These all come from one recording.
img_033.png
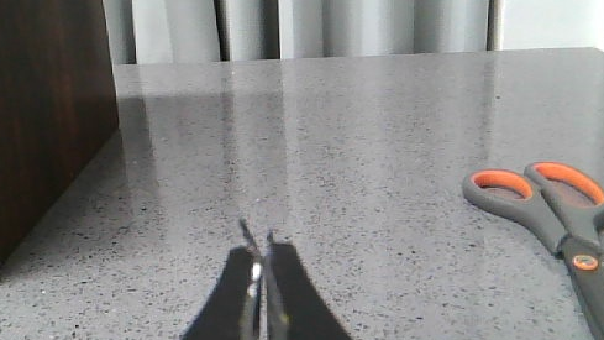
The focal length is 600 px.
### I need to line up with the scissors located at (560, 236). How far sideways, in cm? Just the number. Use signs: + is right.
15.5

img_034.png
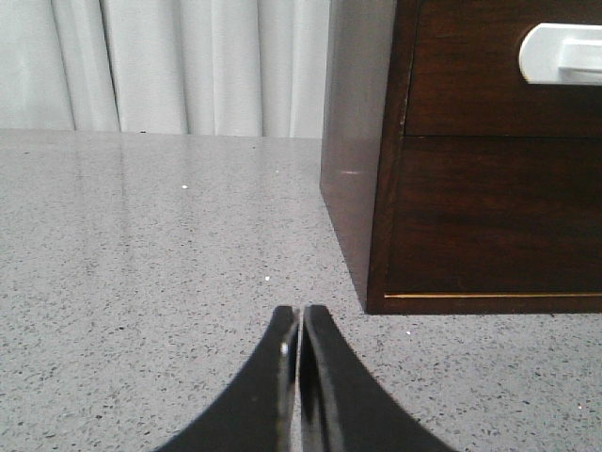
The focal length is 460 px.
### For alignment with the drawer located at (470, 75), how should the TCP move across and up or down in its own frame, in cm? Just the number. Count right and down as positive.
[9.3, -5.0]

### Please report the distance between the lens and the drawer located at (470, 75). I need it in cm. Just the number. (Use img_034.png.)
24.9

